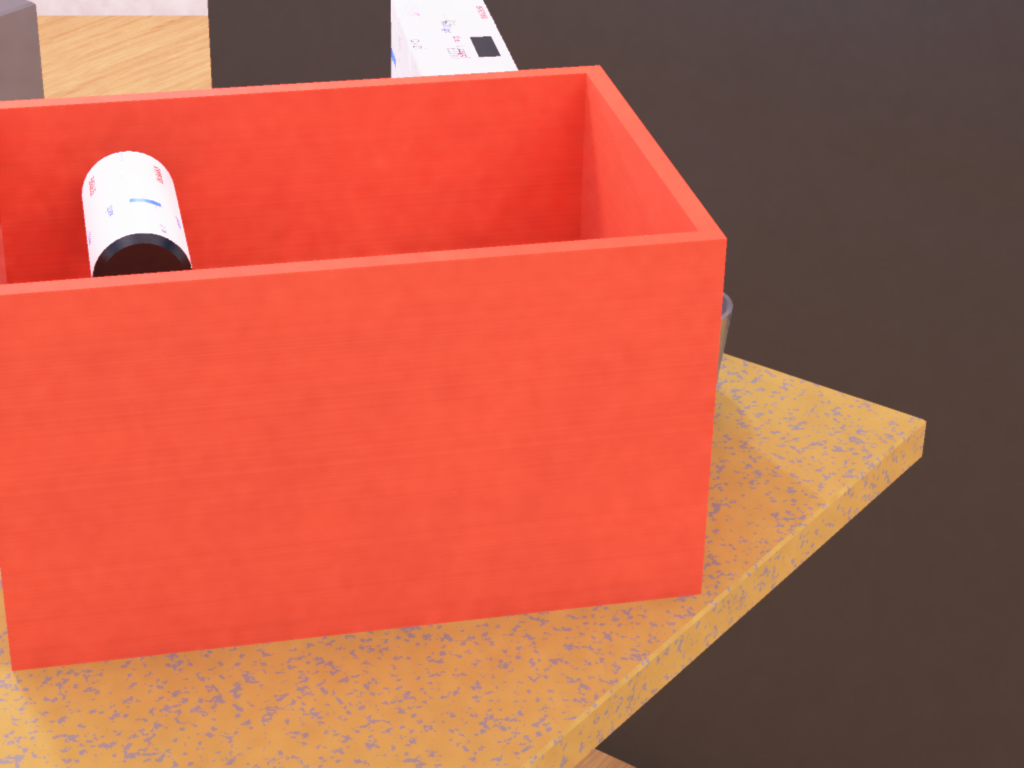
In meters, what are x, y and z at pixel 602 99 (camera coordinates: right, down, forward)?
(0.054, -0.170, 1.291)

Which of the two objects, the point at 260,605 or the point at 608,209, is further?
the point at 608,209

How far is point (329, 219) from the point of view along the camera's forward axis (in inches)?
52.47

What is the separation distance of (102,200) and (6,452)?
0.583 ft

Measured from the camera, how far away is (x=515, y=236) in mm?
1366

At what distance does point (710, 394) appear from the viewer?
1157 mm

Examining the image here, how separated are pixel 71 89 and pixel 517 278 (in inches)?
112.56

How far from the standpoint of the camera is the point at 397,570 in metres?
1.166

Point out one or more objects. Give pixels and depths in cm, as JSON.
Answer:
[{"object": "can", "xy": [133, 217], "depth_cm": 115.6}]

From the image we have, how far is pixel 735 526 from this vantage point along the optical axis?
128.2 cm

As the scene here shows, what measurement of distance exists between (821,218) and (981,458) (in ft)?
0.784

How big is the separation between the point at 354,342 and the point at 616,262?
14.0 cm

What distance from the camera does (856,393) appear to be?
1.841m

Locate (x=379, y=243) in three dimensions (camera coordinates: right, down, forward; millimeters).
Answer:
(-83, -88, 1348)

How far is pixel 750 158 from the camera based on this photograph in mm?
1814

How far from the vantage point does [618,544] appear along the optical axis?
1190mm

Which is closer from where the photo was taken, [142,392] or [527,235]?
[142,392]
